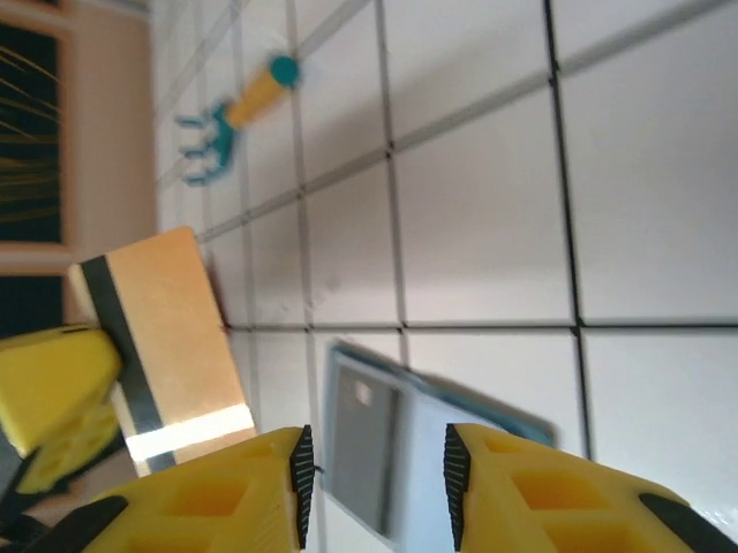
(1) Would the gripper still be short of the card at (162, 334) after advancing 10 cm in the direction it points?
Solution: No
(2) Sideways adjustment for the holder at (404, 426)? Tell me briefly.
Solution: Around 1.7 cm right.
(3) how far ahead along the gripper direction is the holder at (404, 426)
Tell me briefly.
Solution: 11.6 cm.
(4) do i go right to grab the card at (162, 334)?
Solution: No
